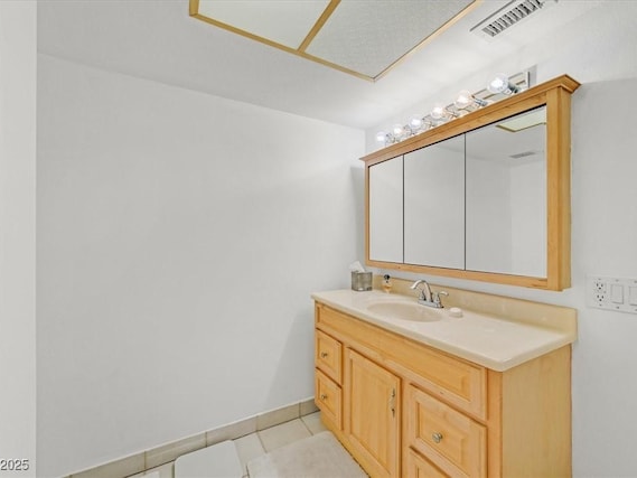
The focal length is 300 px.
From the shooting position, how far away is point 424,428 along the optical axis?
122 centimetres

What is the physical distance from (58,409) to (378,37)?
2.36 metres

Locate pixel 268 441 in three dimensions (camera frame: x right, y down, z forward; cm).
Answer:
(-31, 127, 191)

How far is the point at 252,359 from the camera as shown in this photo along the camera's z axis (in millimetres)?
2037

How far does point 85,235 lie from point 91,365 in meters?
0.68

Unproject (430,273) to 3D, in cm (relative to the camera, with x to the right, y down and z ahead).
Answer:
(67, 21, 180)

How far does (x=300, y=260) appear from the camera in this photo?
7.27 feet

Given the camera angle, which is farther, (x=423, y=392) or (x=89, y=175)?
(x=89, y=175)

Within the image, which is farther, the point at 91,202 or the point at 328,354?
the point at 328,354

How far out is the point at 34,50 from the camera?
1.37 ft

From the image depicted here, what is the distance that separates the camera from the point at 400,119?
84.0 inches

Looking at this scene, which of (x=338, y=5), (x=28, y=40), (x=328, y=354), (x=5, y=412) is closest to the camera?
(x=5, y=412)

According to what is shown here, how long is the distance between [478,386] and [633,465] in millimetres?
668

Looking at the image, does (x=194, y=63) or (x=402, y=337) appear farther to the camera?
(x=194, y=63)

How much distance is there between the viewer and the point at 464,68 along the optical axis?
62.7 inches

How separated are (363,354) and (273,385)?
2.77 feet

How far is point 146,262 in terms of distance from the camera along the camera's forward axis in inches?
68.3

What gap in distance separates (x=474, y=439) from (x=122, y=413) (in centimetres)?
174

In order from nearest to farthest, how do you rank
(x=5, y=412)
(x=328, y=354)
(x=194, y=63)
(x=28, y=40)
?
(x=5, y=412) → (x=28, y=40) → (x=194, y=63) → (x=328, y=354)

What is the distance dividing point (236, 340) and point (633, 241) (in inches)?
79.2

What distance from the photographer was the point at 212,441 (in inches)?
73.6

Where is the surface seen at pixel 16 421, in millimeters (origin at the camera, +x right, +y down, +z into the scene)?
(-354, 214, 363)

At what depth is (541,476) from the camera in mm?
1104
